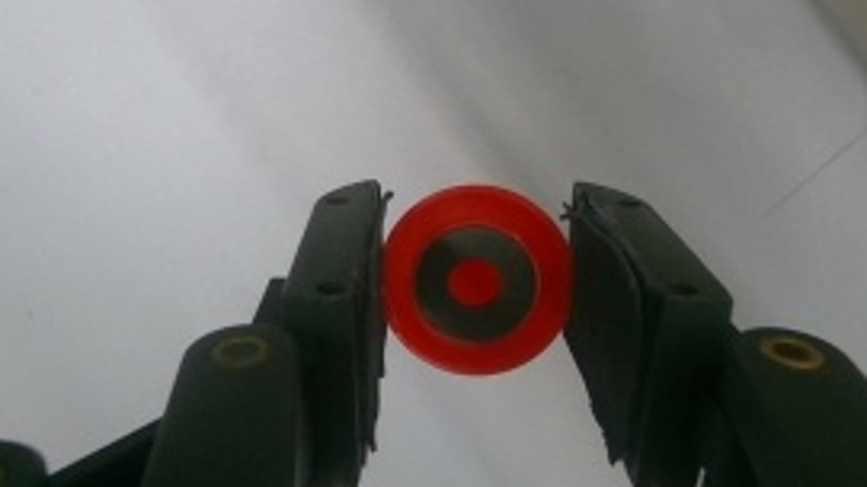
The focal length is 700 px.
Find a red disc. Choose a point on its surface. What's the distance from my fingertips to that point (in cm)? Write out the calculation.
Where the fingertips would meet: at (475, 277), depth ≈ 11.2 cm
Red disc: at (459, 209), depth ≈ 8.6 cm
Forward = object depth − fingertip depth = 8.6 − 11.2 = -2.6 cm
Right of the fingertips ≈ -0.4 cm
Down from the fingertips ≈ -1.0 cm
Distance = √(forward² + right² + down²) = √((-2.6)² + (-0.4)² + (-1.0)²) = 2.8 cm
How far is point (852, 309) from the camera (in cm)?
19.2
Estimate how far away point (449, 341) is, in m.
0.090
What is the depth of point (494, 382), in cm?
19.7
